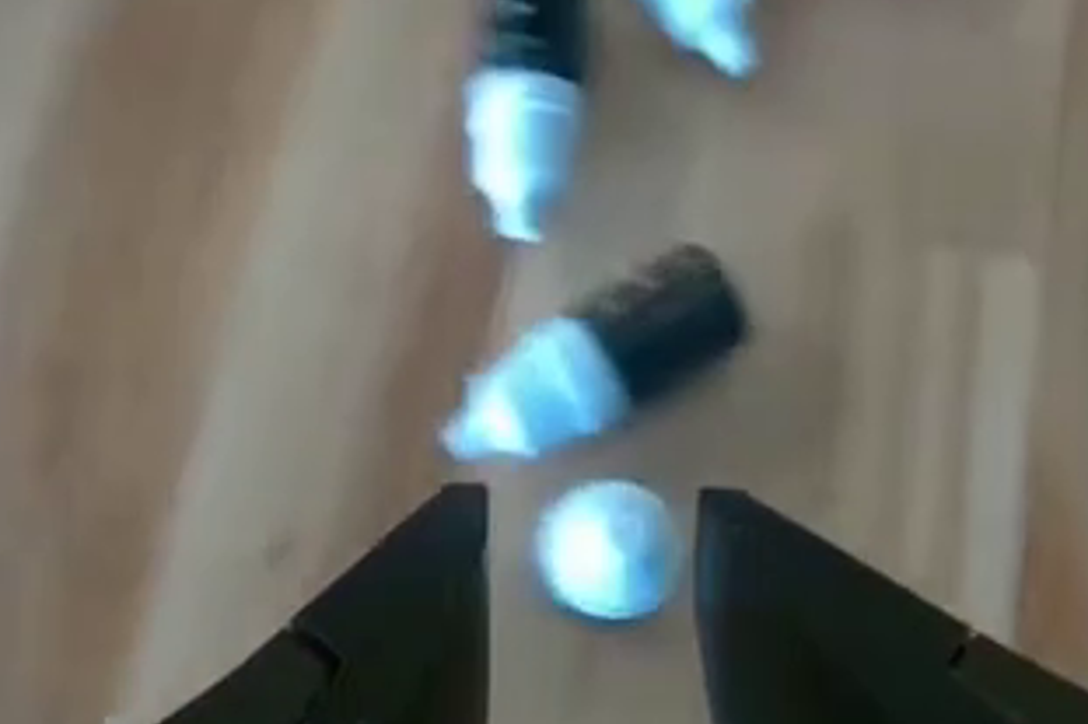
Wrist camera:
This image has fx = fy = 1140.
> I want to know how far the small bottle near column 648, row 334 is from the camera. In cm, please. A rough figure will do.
18 cm
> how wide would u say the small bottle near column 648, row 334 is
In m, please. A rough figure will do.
0.02 m
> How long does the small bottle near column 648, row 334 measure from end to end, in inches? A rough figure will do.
2 in
